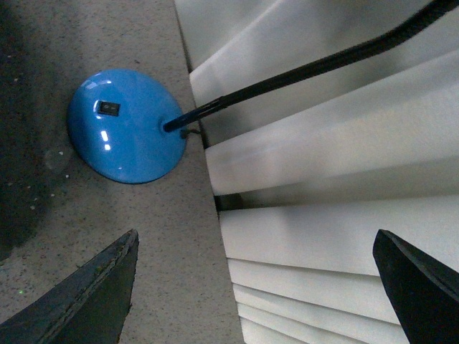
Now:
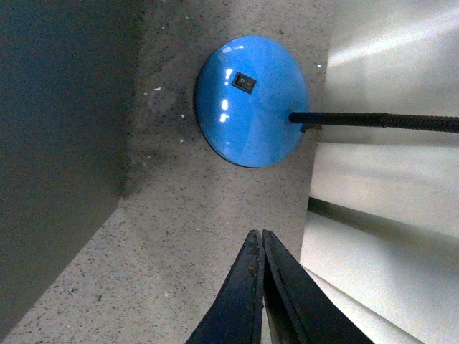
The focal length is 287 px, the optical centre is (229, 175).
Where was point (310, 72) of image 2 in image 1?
[175, 89]
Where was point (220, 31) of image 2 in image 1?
[77, 72]
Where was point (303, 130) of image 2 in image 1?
[184, 137]
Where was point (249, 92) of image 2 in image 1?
[116, 115]
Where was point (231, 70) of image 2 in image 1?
[96, 102]
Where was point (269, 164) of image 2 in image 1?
[163, 175]
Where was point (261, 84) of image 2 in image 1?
[129, 107]
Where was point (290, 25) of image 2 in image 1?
[144, 54]
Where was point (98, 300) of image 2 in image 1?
out of view
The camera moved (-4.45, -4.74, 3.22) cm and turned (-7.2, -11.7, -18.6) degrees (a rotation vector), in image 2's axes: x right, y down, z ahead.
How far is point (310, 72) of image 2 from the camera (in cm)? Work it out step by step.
Same point in image 1: (175, 89)
Lens distortion: small
Corrected for the turn = (175, 89) rotated by (7.2, 11.7, 18.6) degrees = (269, 45)
Parallax in x = 269 - 310 = -41 px
Pixels from centre = 269 - 229 = 40 px
Depth = (focal length * move right - pixels from centre * move ahead) / parallax = (287 * (-4.45) - 40 * 3.22) / (-41) = (-1277.15 - 128.8) / (-41) = -1405.95 / (-41) = 34.3 cm
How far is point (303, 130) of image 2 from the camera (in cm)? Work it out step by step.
Same point in image 1: (184, 137)
Lens distortion: small
Corrected for the turn = (184, 137) rotated by (7.2, 11.7, 18.6) degrees = (262, 97)
Parallax in x = 262 - 303 = -41 px
Pixels from centre = 262 - 229 = 33 px
Depth = (focal length * move right - pixels from centre * move ahead) / parallax = (287 * (-4.45) - 33 * 3.22) / (-41) = (-1277.15 - 106.26) / (-41) = -1383.41 / (-41) = 33.7 cm
